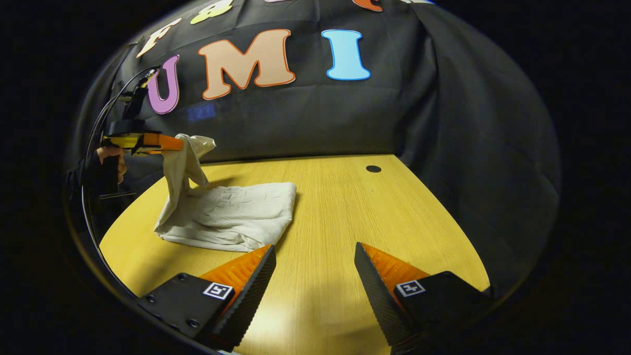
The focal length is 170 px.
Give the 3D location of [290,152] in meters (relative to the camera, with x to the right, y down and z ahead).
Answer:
(-0.106, -0.120, 0.706)

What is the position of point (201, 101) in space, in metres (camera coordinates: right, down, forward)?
(-0.493, -0.376, 0.523)

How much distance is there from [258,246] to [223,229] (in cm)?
10.2

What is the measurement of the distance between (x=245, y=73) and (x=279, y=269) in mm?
716

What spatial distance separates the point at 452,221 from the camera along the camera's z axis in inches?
11.93

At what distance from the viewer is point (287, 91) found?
55.7 centimetres

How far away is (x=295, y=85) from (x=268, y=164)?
15.24 inches

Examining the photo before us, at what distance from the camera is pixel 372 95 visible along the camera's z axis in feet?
1.81

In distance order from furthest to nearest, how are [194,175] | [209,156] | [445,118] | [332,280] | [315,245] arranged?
[209,156]
[445,118]
[194,175]
[315,245]
[332,280]

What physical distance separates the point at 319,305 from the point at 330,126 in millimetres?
641

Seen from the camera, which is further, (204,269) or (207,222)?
(207,222)

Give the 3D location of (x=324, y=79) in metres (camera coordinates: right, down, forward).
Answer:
(0.036, -0.423, 0.533)

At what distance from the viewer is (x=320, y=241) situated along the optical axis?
31.2 cm

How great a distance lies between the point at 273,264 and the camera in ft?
0.42

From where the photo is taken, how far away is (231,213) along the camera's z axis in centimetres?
35.6

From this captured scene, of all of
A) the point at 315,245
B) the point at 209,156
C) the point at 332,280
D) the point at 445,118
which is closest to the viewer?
the point at 332,280

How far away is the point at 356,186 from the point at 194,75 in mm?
840

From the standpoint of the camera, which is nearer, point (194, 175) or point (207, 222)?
point (207, 222)

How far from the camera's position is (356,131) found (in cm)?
64.4

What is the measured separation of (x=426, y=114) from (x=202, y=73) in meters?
0.99

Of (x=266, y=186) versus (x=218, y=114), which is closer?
(x=266, y=186)

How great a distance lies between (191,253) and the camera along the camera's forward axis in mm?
260

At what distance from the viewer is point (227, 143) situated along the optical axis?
2.151 feet
